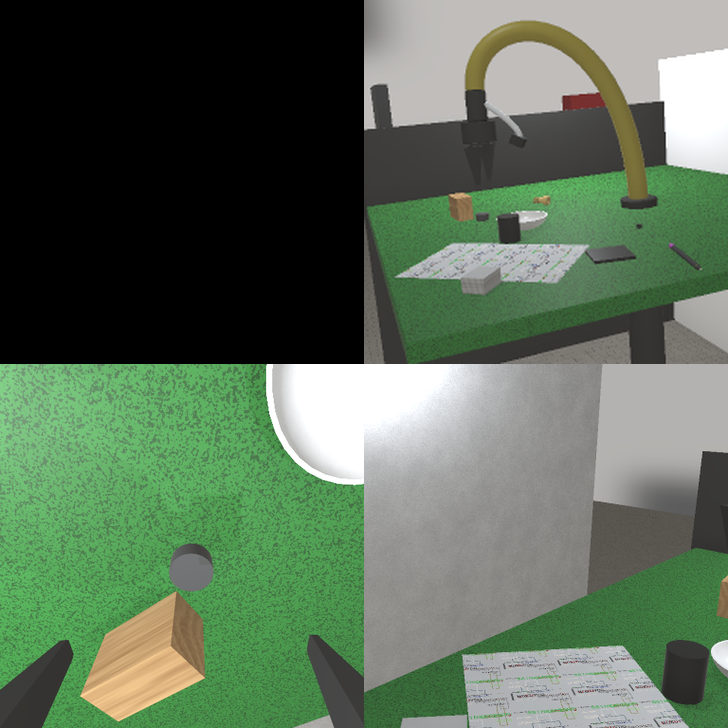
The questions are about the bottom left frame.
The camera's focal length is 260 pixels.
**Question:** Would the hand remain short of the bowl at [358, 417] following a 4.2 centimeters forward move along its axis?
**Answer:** Yes.

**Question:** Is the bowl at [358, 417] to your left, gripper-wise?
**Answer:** No.

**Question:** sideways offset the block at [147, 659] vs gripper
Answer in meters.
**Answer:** 0.030 meters left.

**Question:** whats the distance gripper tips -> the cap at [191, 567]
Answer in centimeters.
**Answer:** Around 7.7 centimeters.

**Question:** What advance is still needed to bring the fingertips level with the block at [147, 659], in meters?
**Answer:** Around 0.035 meters.

